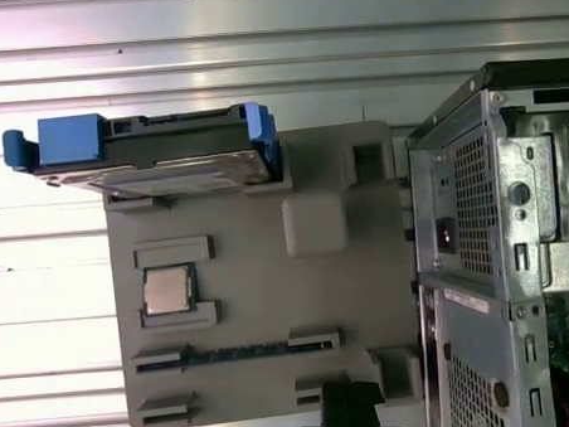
**Question:** How long would a straight line from the disk seen at column 149, row 150 to the processor chip seen at column 166, row 292 be? No need to be exact.
**Answer:** 0.16 m.

**Question:** Between the processor chip seen at column 166, row 292 and the disk seen at column 149, row 150, which is at greater depth?
**Answer:** The processor chip.

**Question:** What depth would a depth sensor at the camera report for the stand seen at column 254, row 282? No need to be exact.
**Answer:** 0.37 m.

**Question:** Camera-to-pixel column 283, row 101 range? No need to be exact.
**Answer:** 0.38 m.

**Question:** Which one is farther, camera-wise: pixel column 531, row 61 or pixel column 66, row 314?
**Answer:** Pixel column 66, row 314.

**Question:** Please estimate how far pixel column 66, row 314 lies from the stand seen at column 254, row 282. No need to be exact.
**Answer:** 0.14 m.

**Question:** In terms of distance from the camera, does pixel column 535, row 363 exceed pixel column 411, row 43?
**Answer:** No.

